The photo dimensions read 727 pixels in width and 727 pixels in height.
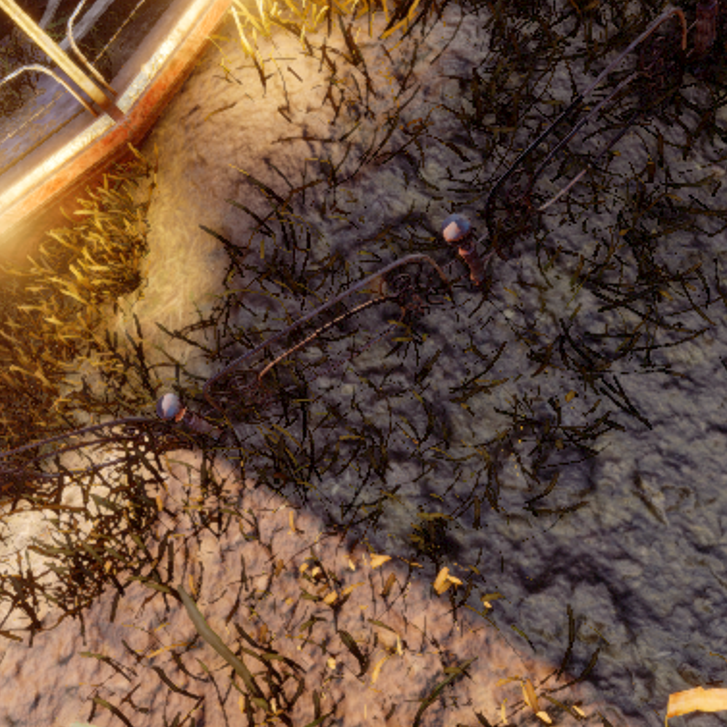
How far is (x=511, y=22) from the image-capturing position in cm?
434

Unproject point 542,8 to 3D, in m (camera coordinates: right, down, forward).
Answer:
(1.26, -2.53, 4.31)

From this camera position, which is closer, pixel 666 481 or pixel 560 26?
pixel 666 481

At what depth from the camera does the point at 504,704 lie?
3.35 m

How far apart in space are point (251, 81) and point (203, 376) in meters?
2.37

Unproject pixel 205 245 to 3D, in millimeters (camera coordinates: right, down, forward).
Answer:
(-1246, -930, 4631)

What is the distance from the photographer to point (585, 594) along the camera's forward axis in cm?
347

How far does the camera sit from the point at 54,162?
14.5ft

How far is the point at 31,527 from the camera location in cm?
452

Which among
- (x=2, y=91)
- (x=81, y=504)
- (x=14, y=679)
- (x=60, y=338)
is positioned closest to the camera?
(x=14, y=679)

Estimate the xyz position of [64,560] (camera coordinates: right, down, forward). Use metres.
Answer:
(-2.04, 1.32, 4.15)

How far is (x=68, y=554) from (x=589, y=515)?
3.05 metres

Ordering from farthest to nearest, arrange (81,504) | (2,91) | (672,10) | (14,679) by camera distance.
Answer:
(2,91)
(81,504)
(14,679)
(672,10)

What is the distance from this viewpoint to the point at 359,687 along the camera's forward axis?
3486 millimetres

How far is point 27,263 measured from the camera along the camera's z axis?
548 cm

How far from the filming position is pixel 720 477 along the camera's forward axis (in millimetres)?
3683

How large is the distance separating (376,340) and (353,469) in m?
0.81

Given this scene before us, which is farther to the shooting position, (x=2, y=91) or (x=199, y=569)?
(x=2, y=91)

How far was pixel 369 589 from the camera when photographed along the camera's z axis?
12.0 ft

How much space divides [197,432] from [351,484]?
108 cm

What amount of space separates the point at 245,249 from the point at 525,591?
2.76 meters

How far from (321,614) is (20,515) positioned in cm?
230

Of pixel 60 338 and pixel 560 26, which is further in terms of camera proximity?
pixel 60 338
